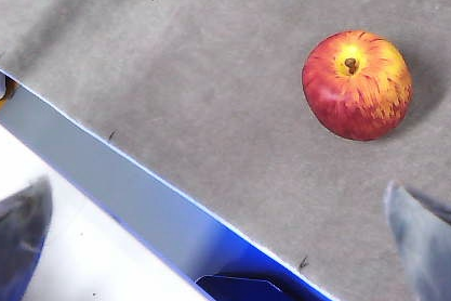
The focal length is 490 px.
- Tell me if the apple at 357,77 would slide into a 12 centimeters opening without touching the sides. Write 1 for yes and 0 for no.
- 1
- What is the depth value of the apple at 357,77?
- about 31.3 centimeters
